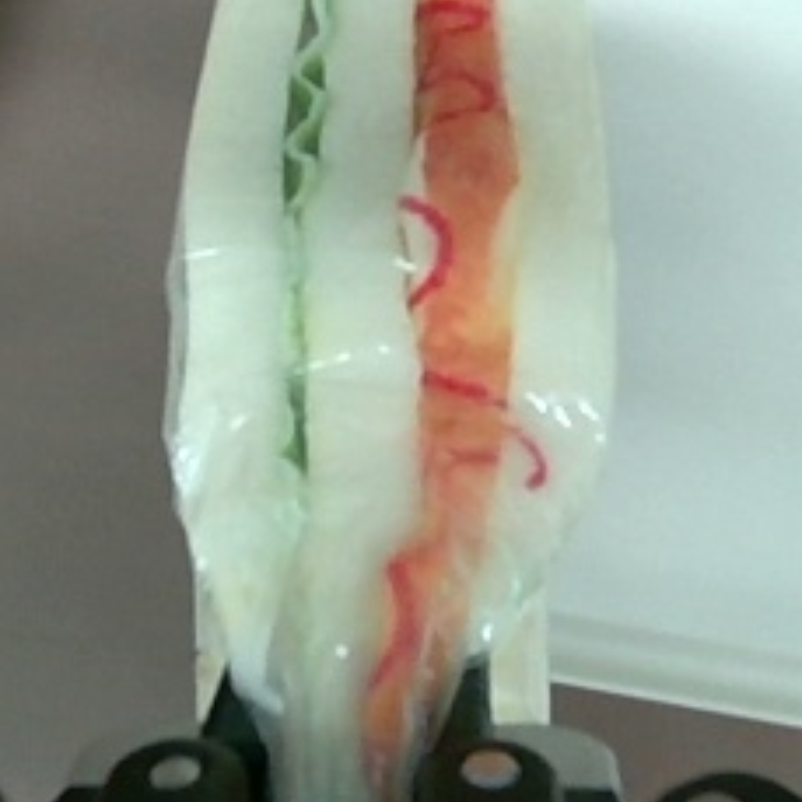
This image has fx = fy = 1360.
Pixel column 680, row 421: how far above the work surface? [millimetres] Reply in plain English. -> Relative to the work surface, the height of pixel column 680, row 421 is 0 millimetres.
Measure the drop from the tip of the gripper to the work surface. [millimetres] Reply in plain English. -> To bring its tips level with the work surface, the hand must descend 240 millimetres.
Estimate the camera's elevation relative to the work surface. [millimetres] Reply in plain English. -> The camera is 379 millimetres above the work surface.
